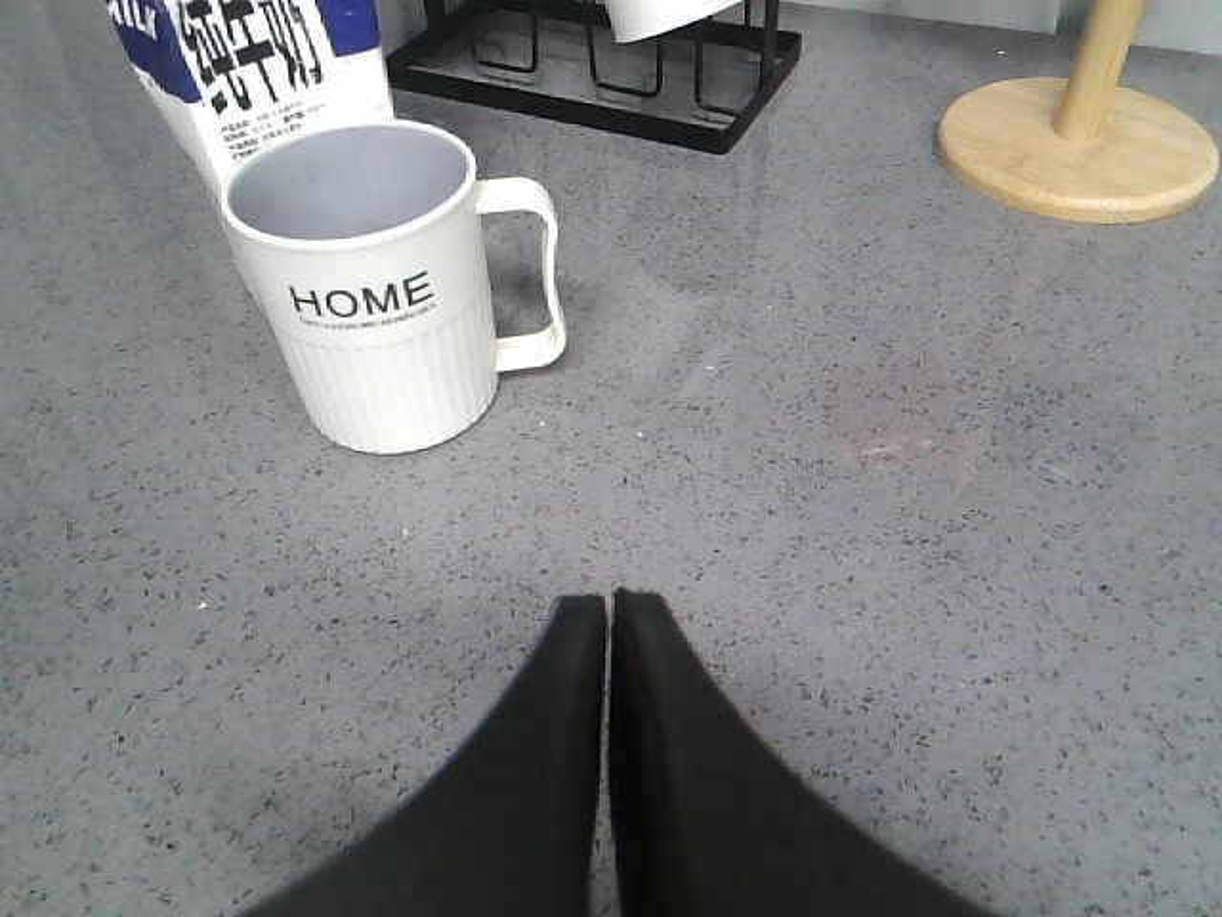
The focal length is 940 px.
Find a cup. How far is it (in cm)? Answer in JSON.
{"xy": [308, 211], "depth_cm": 34.9}
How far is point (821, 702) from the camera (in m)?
0.279
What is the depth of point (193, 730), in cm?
28.1
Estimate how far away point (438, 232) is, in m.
0.299
